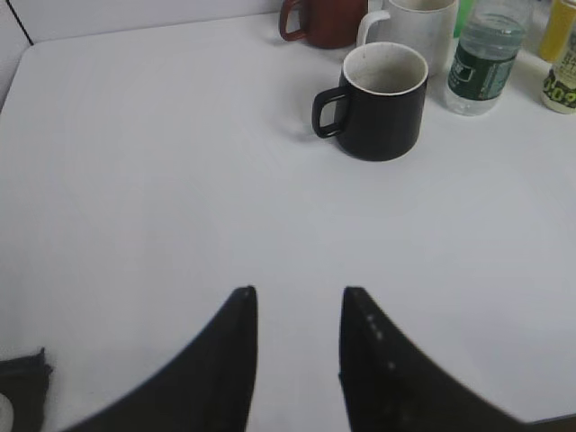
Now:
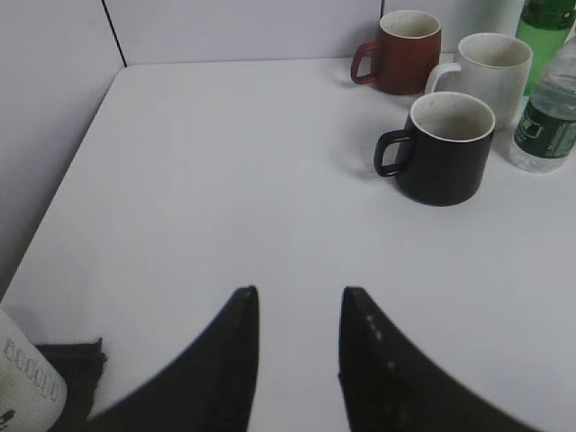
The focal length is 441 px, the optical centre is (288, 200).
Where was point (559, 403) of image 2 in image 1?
[511, 341]
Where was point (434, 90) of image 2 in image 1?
[365, 41]
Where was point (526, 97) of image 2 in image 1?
[455, 40]
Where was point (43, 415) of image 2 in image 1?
out of view
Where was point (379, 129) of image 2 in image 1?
[314, 88]
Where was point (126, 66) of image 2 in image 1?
[32, 43]
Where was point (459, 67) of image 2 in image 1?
[388, 15]
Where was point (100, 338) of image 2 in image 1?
[42, 349]
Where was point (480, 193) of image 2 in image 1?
[419, 143]
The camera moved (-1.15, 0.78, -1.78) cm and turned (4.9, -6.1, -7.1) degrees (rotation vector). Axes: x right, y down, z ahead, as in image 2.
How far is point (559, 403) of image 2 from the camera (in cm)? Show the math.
Same point in image 1: (511, 341)
Lens distortion: small
With the camera's turn undone = (511, 341) rotated by (-4.9, 6.1, 7.1) degrees = (559, 427)
Shift in y = 427 - 403 = 24 px
Pixels from centre = 427 - 200 = 227 px
Depth = (focal length * move down - pixels from centre * move ahead) / shift = (441 * 0.78 - 227 * (-1.78)) / 24 = (343.98 - (-404.06)) / 24 = 748.04 / 24 = 31.2 cm
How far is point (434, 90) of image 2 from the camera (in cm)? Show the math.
Same point in image 1: (365, 41)
Lens distortion: small
With the camera's turn undone = (365, 41) rotated by (-4.9, 6.1, 7.1) degrees = (429, 92)
Shift in x = 429 - 434 = -5 px, too small to triangulate
Estimated depth ≈ 53.7 cm
